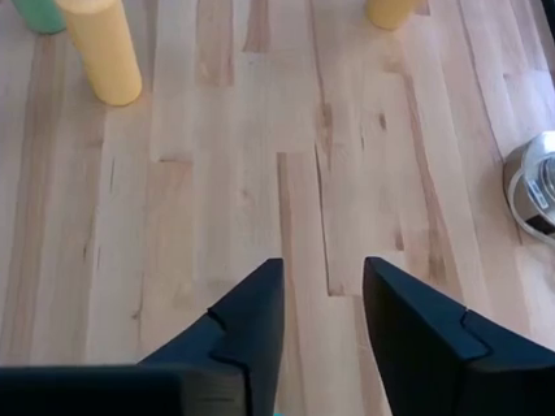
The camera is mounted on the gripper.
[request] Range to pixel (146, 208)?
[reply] Its depth is about 41.8 centimeters.
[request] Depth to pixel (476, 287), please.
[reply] I'd estimate 44.1 centimeters.
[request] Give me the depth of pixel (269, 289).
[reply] 8.5 centimeters or so.
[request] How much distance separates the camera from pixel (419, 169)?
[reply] Somewhere near 47.7 centimeters.
